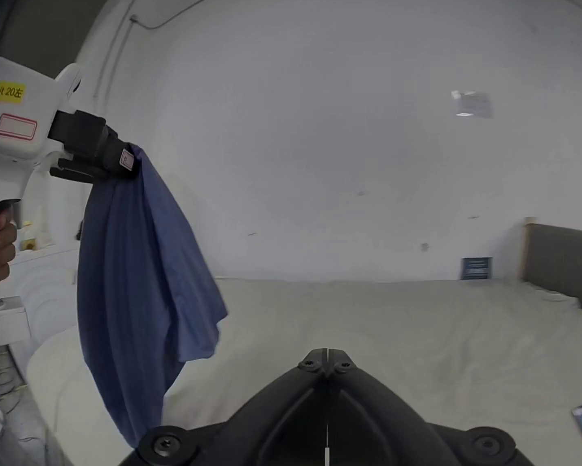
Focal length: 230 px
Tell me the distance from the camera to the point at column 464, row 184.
Its depth is about 93.9 cm.
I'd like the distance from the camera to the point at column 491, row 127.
I'd say 83.5 cm.
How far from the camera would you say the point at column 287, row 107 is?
It's roughly 124.9 cm from the lens.
